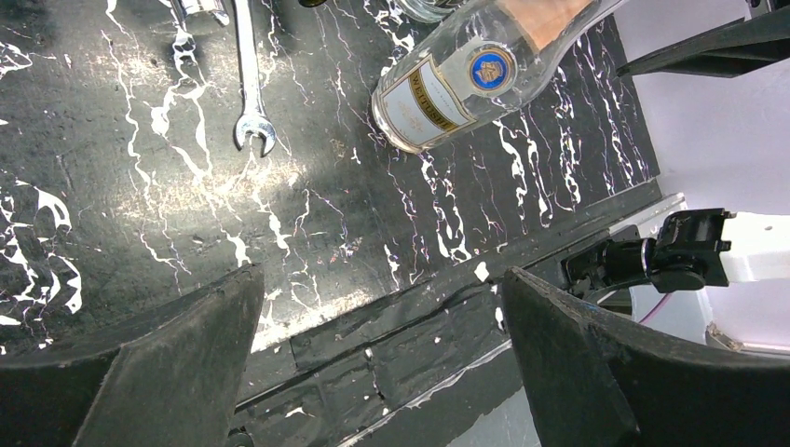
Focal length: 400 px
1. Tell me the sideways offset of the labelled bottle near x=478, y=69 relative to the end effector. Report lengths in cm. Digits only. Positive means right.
+6.5
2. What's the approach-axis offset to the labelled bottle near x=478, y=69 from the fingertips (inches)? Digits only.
7.2
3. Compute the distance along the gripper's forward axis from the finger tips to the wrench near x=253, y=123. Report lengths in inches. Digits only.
7.5
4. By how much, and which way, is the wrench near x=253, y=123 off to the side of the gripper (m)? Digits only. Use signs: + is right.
-0.106
